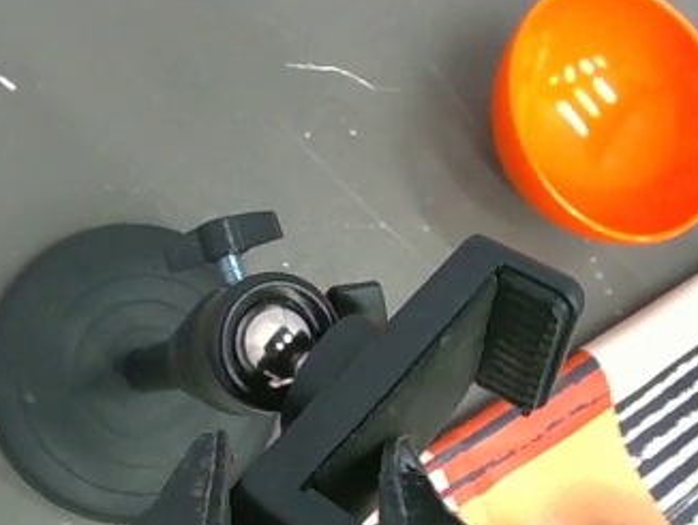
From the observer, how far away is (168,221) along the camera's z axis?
0.336m

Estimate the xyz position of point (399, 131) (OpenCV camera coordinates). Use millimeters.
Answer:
(22, -57, 384)

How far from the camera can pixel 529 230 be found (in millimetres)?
399

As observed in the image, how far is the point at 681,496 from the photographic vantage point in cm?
39.2

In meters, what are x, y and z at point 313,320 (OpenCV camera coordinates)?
(-0.008, 0.013, 0.189)

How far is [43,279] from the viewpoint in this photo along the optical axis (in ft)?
1.008

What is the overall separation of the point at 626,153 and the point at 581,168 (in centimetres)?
2.4

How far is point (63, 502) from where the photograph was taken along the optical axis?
0.296 metres

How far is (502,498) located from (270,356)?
204 mm

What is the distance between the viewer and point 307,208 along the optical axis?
1.179 feet

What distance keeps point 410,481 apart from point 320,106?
0.273 meters

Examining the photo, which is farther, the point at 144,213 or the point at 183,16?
the point at 183,16

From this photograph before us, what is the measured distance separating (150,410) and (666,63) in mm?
271

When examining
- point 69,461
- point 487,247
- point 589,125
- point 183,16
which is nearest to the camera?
point 487,247

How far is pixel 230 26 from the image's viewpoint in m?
0.365

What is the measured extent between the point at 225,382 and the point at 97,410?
0.142m

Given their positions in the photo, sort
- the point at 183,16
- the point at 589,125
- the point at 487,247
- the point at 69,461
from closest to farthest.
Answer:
the point at 487,247
the point at 69,461
the point at 183,16
the point at 589,125

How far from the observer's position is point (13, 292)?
30.5 cm

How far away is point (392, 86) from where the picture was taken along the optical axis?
0.388 metres

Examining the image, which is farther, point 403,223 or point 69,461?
point 403,223

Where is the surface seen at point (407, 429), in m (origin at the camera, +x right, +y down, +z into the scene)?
(0.010, 0.030, 0.148)

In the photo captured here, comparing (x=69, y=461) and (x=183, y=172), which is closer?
(x=69, y=461)

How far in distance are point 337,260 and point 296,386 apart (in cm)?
20.6
